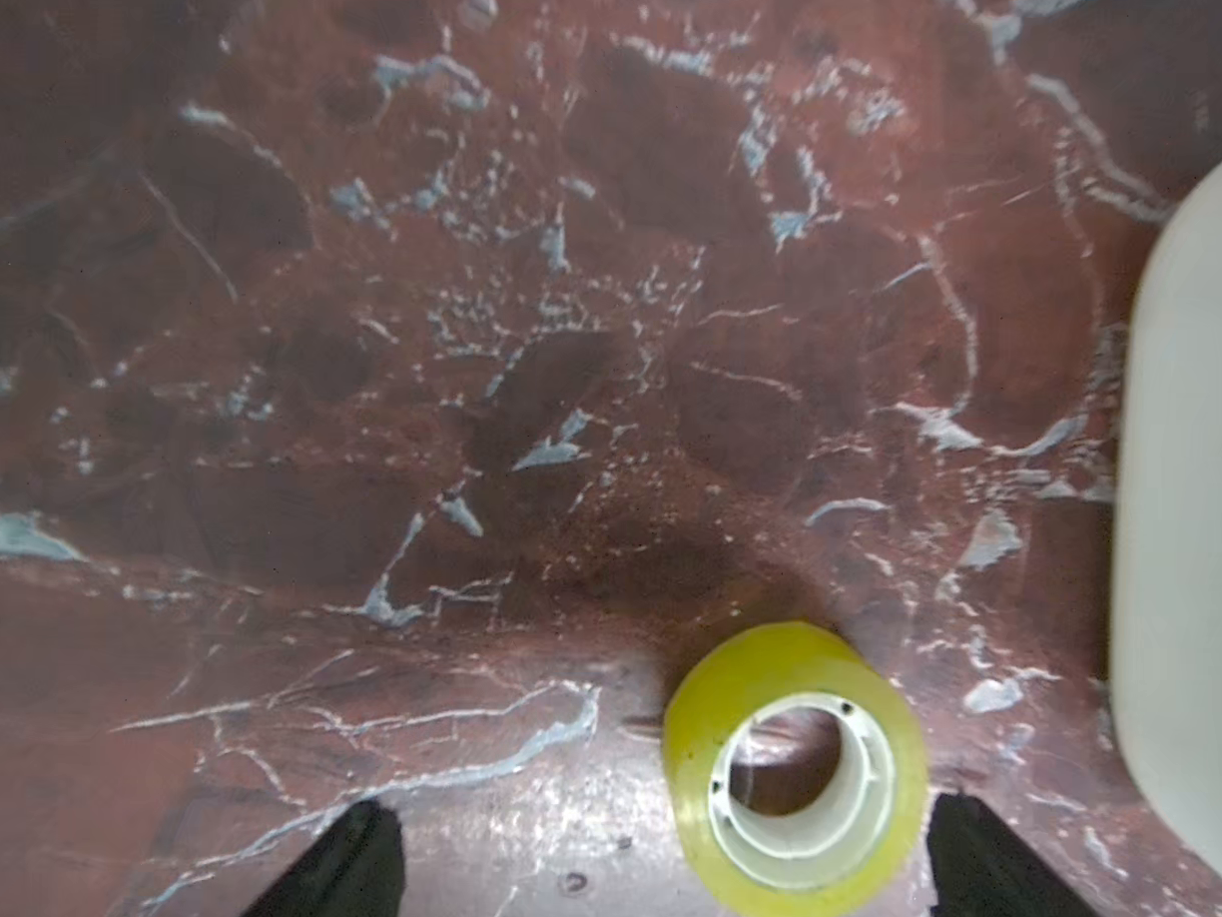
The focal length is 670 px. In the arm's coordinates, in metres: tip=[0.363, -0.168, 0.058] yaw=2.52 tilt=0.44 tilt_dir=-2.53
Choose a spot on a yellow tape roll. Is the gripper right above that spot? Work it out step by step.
Yellow tape roll: at (795, 870)
Going straight down, the gripper lands at: (631, 702)
Error right in the image ≈ 0.028 m
Error up in the image ≈ -0.025 m
Image right, in the arm's axes = (cos(yaw), sin(yaw)) = (cos(2.52), sin(2.52)) = (-0.813, 0.582)
Image up, in the arm's axes = (-sin(yaw), cos(yaw)) = (-0.582, -0.813)
Move = error right × image right + error up × image up = 0.028 × (-0.813, 0.582) + (-0.025) × (-0.582, -0.813) = (-0.008, 0.037) m
Goal = tip + move = (0.363, -0.168) + (-0.008, 0.037) = (0.355, -0.131) m
Distance to move = √((-0.008)² + 0.037²) = 0.038 m
Lined up (within 0.02 m)? 0.038 ≥ 0.02, so no
